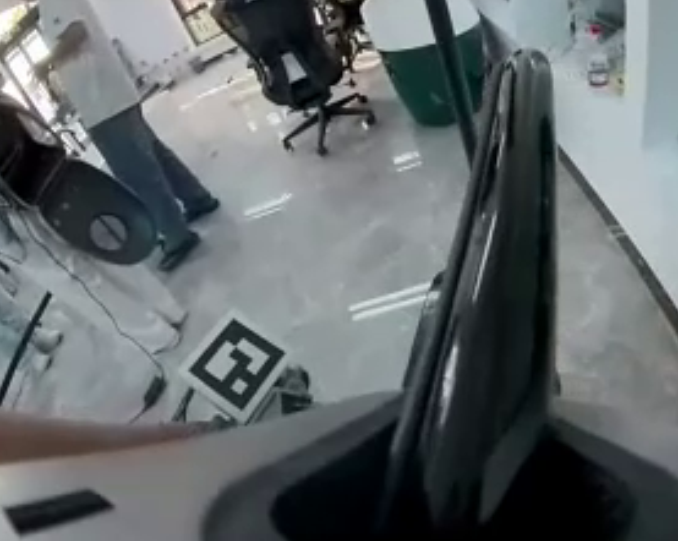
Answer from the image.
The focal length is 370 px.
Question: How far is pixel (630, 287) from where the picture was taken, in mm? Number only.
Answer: 922

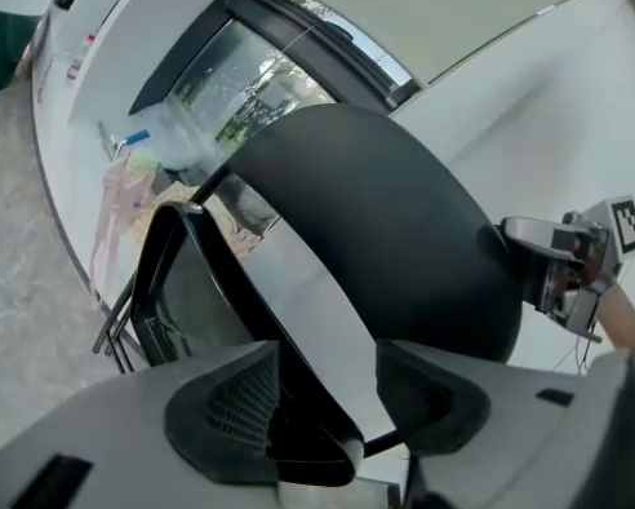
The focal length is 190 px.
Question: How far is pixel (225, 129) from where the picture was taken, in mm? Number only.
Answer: 573

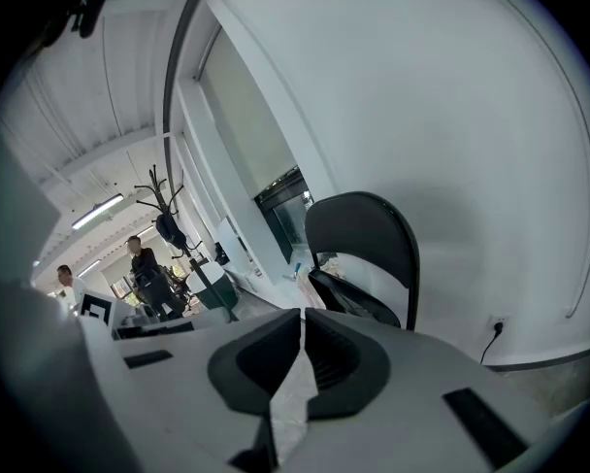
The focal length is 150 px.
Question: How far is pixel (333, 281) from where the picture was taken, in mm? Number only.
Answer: 470

